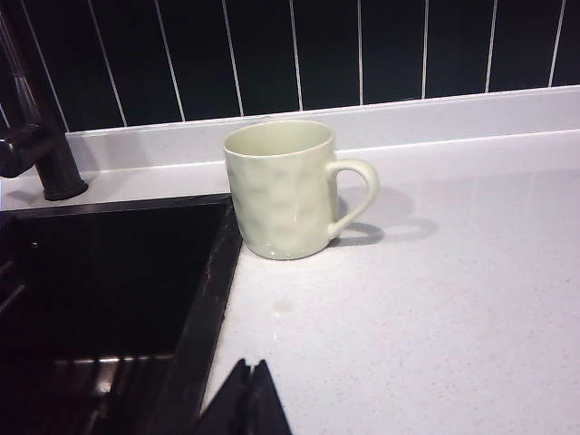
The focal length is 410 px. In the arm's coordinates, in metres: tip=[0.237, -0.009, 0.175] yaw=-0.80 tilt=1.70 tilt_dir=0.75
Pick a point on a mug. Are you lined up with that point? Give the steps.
Mug: at (278, 190)
Going straight down, the gripper lands: below the picture
Gap right in the picture ~ -0.009 m
Gap up in the picture ~ 0.207 m
Picture right, in the arm's axes = (cos(yaw), sin(yaw)) = (cos(-0.80), sin(-0.80)) = (0.697, -0.717)
Picture up, in the arm's axes = (-sin(yaw), cos(yaw)) = (0.717, 0.697)
Move = gap right * picture right + gap up * picture up = -0.009 * (0.697, -0.717) + 0.207 * (0.717, 0.697) = (0.142, 0.151) m
Goal = tip + move = (0.237, -0.009) + (0.142, 0.151) = (0.379, 0.142) m
Length of the move = sqrt(0.142**2 + 0.151**2) = 0.207 m
Lined up (within 0.02 m)? 0.207 >= 0.02, so no
